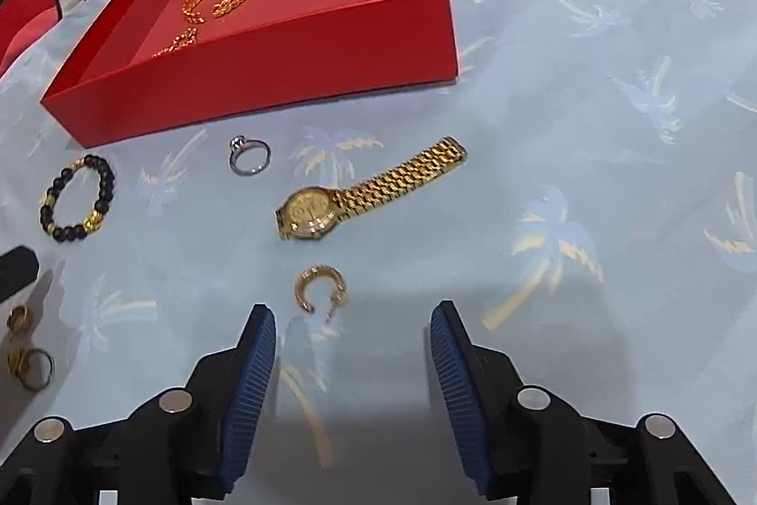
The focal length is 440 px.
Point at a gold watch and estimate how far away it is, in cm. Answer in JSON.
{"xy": [312, 209], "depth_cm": 16.9}
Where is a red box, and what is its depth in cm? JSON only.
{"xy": [296, 43], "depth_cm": 18.3}
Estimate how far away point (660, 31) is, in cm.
18.7
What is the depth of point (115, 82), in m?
0.20
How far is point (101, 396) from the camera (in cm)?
13.9
